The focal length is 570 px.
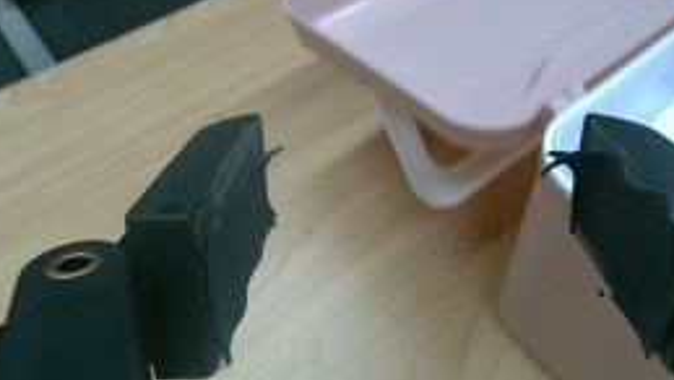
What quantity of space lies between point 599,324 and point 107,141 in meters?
0.318

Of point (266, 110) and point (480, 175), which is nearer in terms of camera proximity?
point (480, 175)

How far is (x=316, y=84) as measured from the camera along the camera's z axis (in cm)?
41.2

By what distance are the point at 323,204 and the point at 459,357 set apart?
0.120 meters

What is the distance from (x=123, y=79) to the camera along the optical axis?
0.425 metres

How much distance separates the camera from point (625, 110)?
23.2 cm

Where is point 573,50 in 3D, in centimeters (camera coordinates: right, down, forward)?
(11.9, -7.0, 27.3)

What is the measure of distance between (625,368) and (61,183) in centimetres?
33.1

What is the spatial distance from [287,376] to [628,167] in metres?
0.230

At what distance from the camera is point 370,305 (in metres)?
0.304

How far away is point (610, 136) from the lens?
0.094 meters

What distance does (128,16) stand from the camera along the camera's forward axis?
155.2 centimetres

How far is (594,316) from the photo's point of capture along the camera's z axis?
0.704 ft

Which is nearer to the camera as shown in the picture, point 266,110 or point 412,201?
point 412,201

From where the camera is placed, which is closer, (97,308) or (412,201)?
(97,308)

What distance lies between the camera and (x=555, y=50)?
11.01 inches

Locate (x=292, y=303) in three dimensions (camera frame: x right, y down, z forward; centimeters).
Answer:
(-2.3, 6.0, 30.7)

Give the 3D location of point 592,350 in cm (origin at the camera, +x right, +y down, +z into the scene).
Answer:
(10.7, 6.7, 22.9)

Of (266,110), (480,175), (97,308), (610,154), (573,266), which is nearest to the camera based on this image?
(97,308)

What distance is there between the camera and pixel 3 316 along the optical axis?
1.024 ft

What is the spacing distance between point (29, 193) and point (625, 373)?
343 millimetres

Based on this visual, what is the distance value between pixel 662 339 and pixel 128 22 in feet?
5.413

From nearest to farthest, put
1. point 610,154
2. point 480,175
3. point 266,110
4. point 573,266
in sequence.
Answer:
point 610,154 < point 573,266 < point 480,175 < point 266,110
